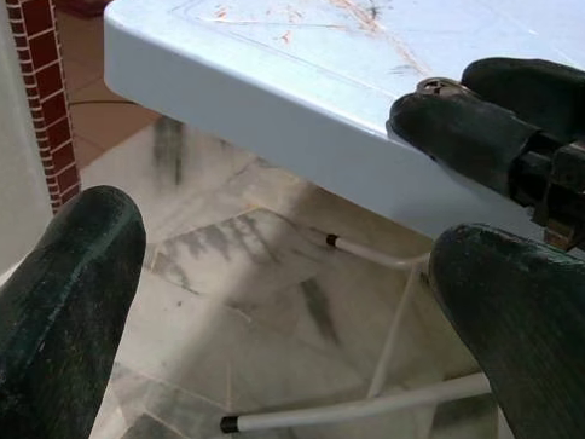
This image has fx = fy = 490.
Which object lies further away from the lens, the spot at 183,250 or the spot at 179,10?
spot at 183,250
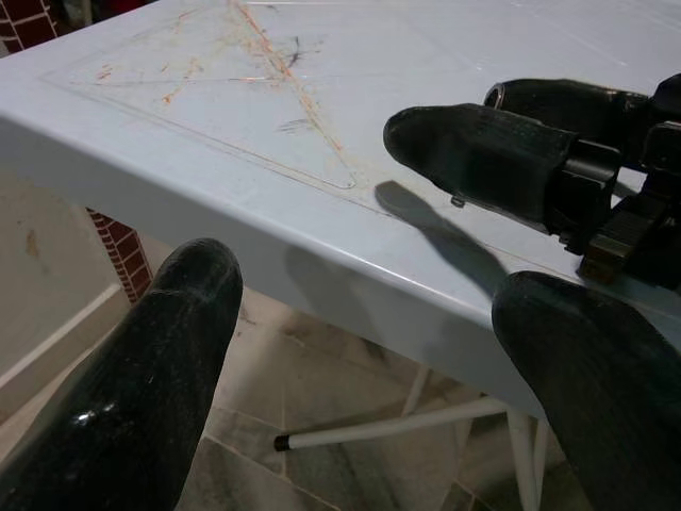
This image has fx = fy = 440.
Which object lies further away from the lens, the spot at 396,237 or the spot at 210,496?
spot at 210,496
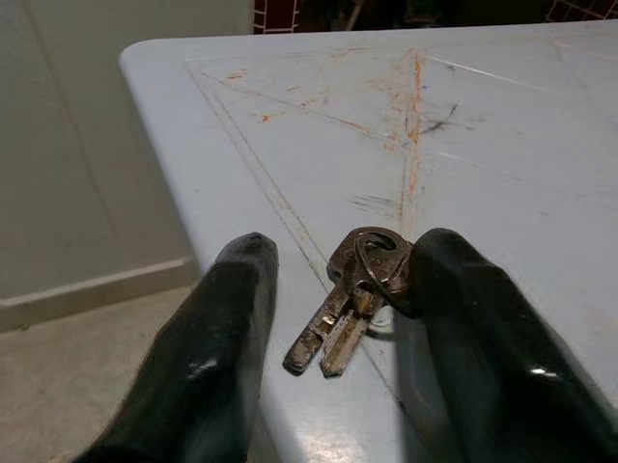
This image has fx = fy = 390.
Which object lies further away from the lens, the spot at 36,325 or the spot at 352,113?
spot at 36,325
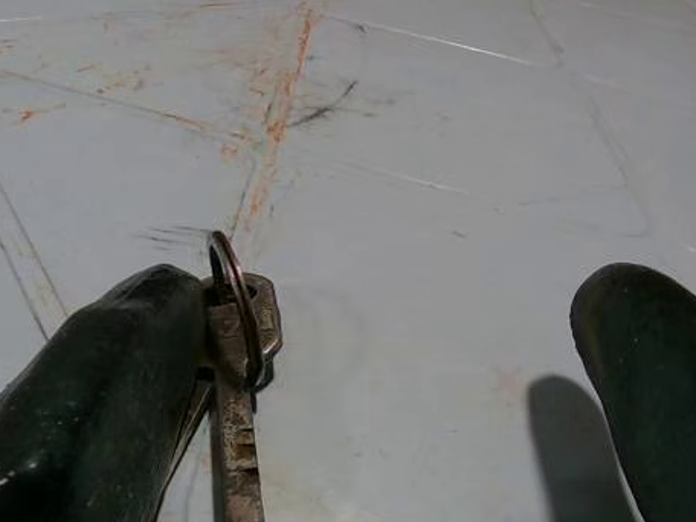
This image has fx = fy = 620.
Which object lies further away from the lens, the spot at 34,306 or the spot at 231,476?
spot at 34,306
